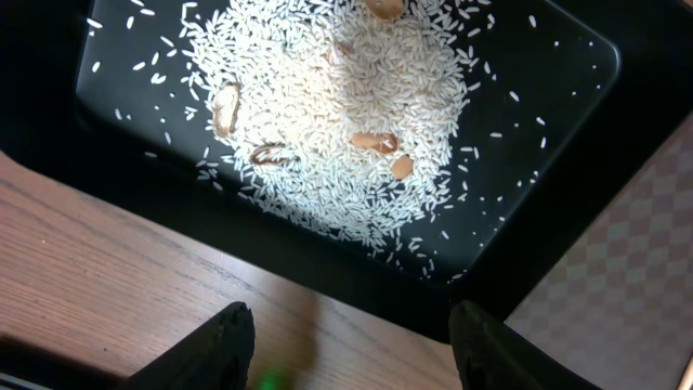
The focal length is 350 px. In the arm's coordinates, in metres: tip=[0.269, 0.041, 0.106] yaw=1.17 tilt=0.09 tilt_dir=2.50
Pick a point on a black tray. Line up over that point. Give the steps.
Black tray: pixel (66, 139)
Where the gripper would land: (343, 181)
Gap right in the image ≈ -0.144 m
Gap up in the image ≈ 0.026 m
Image right, in the arm's axes = (cos(yaw), sin(yaw)) = (cos(1.17), sin(1.17)) = (0.390, 0.921)
Image up, in the arm's axes = (-sin(yaw), cos(yaw)) = (-0.921, 0.390)
Move = gap right × image right + gap up × image up = -0.144 × (0.390, 0.921) + 0.026 × (-0.921, 0.390) = (-0.080, -0.122) m
New position = tip + move = (0.269, 0.041) + (-0.080, -0.122) = (0.189, -0.081) m
Length of the move = √((-0.080)² + (-0.122)²) = 0.146 m
Lined up before moving (within 0.02 m)? 0.146 ≥ 0.02, so no
